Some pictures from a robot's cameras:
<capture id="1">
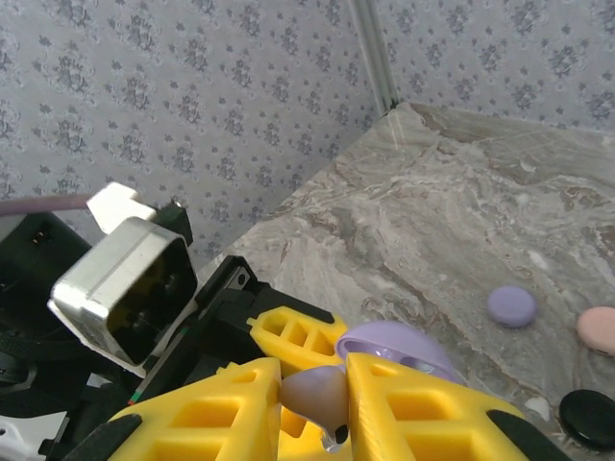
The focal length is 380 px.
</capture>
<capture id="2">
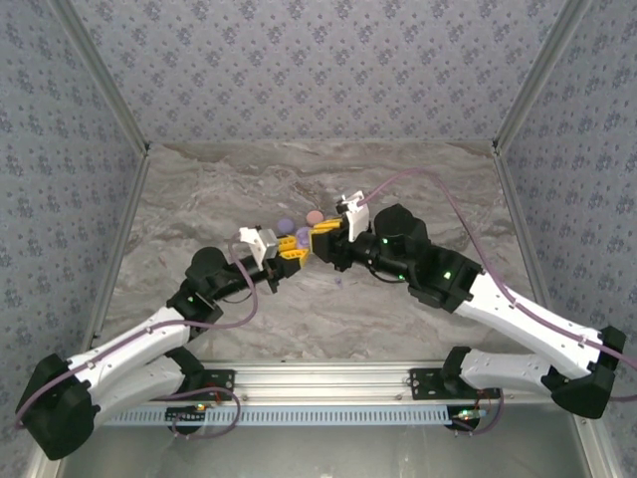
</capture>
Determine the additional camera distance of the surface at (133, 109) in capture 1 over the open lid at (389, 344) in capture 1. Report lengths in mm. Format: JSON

{"value_mm": 441}

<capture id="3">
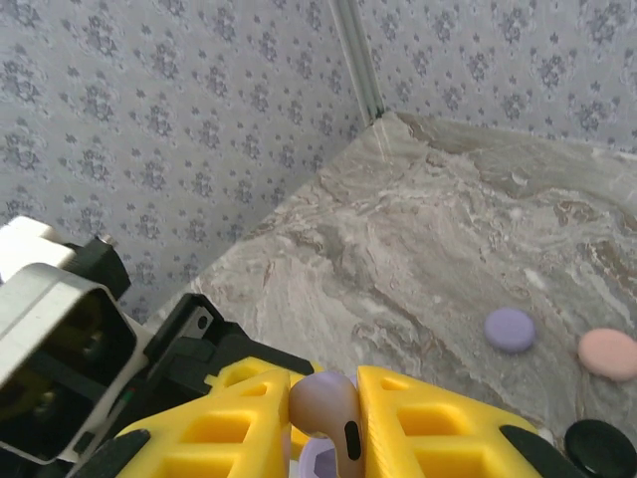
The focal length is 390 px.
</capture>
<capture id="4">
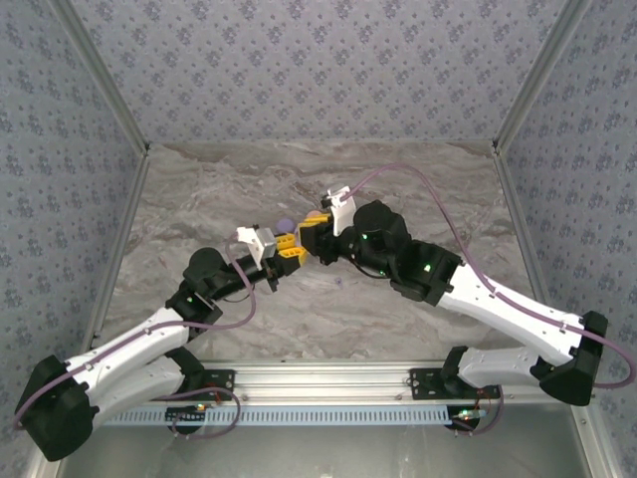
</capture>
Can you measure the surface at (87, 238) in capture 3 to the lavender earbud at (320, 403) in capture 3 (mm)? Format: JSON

{"value_mm": 617}

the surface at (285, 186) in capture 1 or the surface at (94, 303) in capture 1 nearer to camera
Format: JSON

{"value": "surface at (94, 303) in capture 1"}

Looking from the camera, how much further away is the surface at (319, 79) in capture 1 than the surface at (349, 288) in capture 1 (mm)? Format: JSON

{"value_mm": 232}

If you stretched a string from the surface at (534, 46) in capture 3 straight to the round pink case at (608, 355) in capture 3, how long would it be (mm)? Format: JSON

{"value_mm": 431}

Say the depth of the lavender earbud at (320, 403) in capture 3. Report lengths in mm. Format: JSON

{"value_mm": 85}

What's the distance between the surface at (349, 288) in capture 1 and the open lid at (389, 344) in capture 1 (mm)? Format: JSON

{"value_mm": 398}

